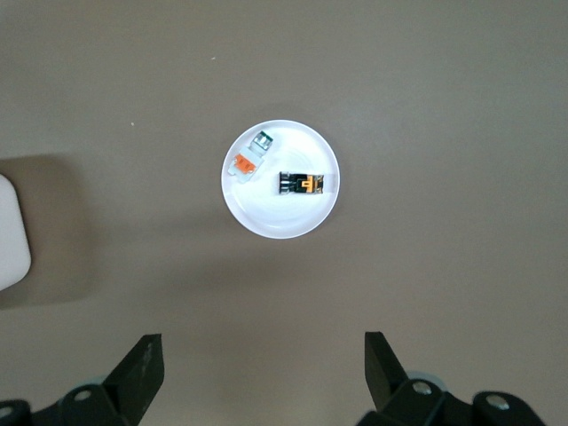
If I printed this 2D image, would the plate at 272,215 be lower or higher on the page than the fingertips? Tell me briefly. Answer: The plate at 272,215 is higher in the 2D image.
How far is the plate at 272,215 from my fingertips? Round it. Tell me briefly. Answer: 16 inches in a straight line.
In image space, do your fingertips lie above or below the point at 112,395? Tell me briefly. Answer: In the photo, the fingertips are above the point at 112,395.
